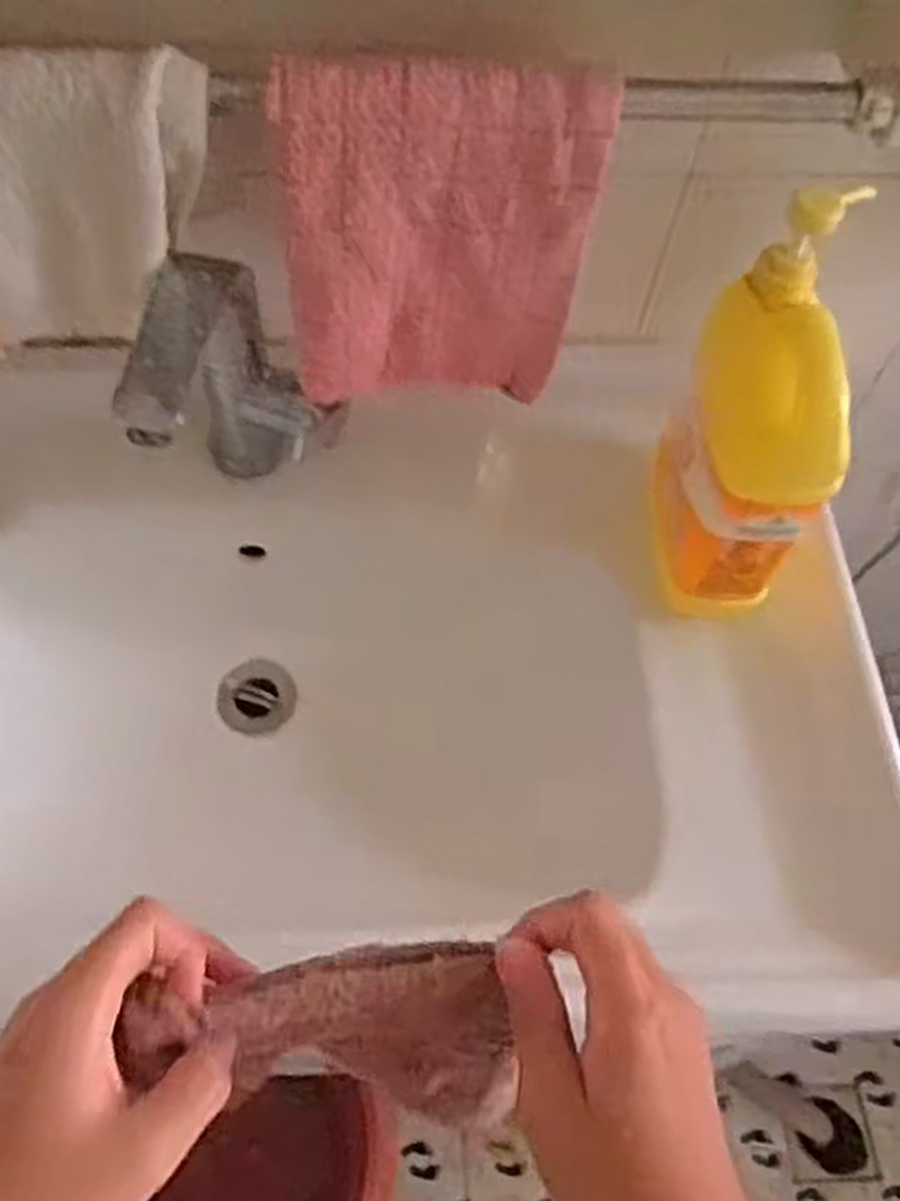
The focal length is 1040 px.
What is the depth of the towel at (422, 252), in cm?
56.7
